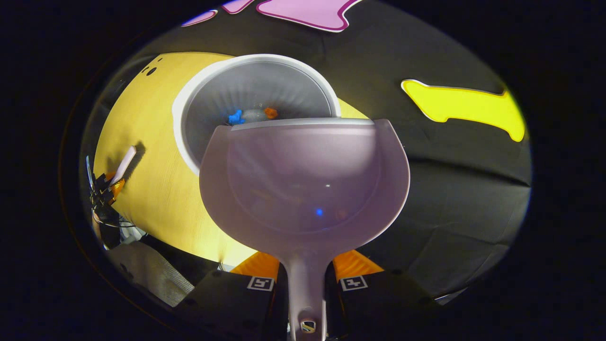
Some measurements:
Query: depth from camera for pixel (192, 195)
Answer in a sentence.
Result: Looking through the camera, pixel (192, 195) is about 33.2 centimetres away.
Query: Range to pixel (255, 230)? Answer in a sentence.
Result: The distance between the camera and pixel (255, 230) comes out to 12.7 centimetres.
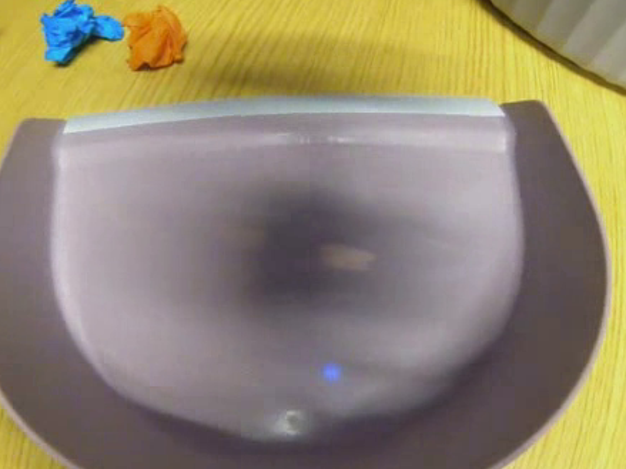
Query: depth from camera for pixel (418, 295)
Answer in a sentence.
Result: Looking through the camera, pixel (418, 295) is about 15.2 centimetres away.
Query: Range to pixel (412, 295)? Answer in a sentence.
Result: The distance between the camera and pixel (412, 295) comes out to 15.2 centimetres.
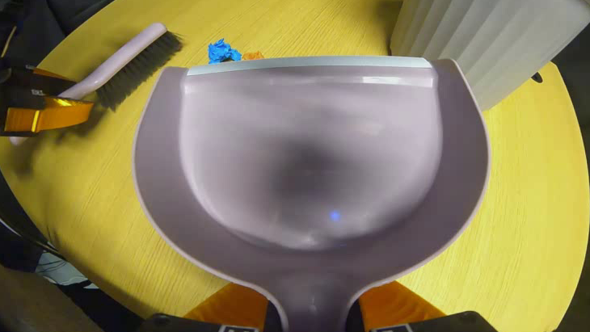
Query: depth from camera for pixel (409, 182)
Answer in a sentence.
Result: Looking through the camera, pixel (409, 182) is about 14.8 centimetres away.
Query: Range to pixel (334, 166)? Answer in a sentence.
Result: The distance between the camera and pixel (334, 166) comes out to 15.8 centimetres.
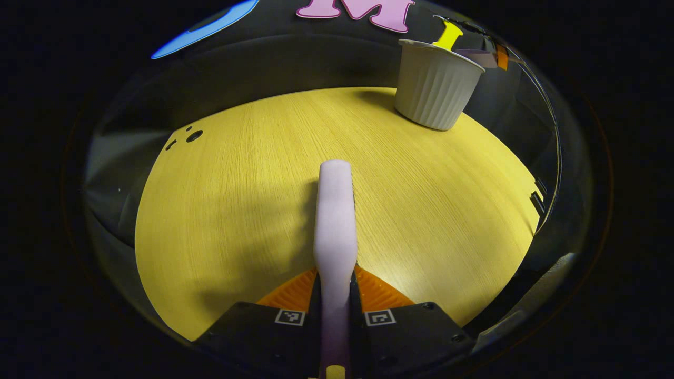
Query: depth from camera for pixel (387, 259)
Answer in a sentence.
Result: Looking through the camera, pixel (387, 259) is about 16.6 centimetres away.
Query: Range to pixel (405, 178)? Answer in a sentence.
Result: The distance between the camera and pixel (405, 178) comes out to 23.2 centimetres.
